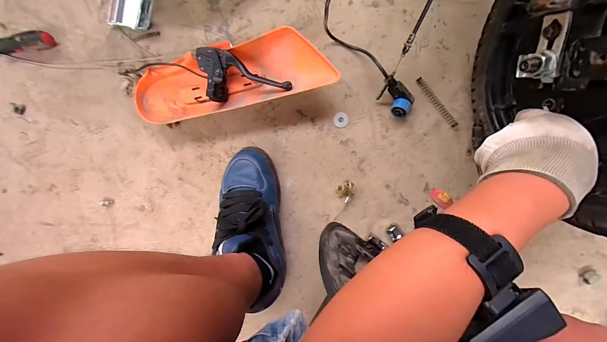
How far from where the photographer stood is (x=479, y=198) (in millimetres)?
213

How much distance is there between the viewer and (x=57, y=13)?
19.67 inches

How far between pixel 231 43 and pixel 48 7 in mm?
358

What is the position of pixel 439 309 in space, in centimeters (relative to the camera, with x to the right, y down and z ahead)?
(8.6, 8.8, 16.8)

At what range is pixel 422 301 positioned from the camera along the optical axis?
16.6 centimetres

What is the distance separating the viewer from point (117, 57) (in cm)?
49.9

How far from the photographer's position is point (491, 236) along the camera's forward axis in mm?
190

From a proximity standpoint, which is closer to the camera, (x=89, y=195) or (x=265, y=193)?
(x=265, y=193)

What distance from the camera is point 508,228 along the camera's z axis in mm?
193

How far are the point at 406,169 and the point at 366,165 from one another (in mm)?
78

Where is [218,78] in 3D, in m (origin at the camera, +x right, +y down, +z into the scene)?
(-0.144, -0.157, 0.449)

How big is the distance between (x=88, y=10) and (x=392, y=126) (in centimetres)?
61.3

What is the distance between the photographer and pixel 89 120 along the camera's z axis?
0.506 metres

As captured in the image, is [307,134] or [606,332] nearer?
[606,332]

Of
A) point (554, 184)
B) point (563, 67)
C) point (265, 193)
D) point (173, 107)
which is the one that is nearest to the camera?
point (554, 184)

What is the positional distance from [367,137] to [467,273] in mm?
339

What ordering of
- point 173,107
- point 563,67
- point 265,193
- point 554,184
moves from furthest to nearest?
point 173,107 → point 265,193 → point 563,67 → point 554,184

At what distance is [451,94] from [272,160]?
1.154 feet

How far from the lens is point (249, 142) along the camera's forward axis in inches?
19.70

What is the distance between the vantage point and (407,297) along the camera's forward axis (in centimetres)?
16.8

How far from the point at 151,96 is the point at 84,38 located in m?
0.185

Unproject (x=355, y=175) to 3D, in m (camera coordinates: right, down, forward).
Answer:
(0.097, 0.008, 0.495)

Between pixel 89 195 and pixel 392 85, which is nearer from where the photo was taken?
pixel 392 85
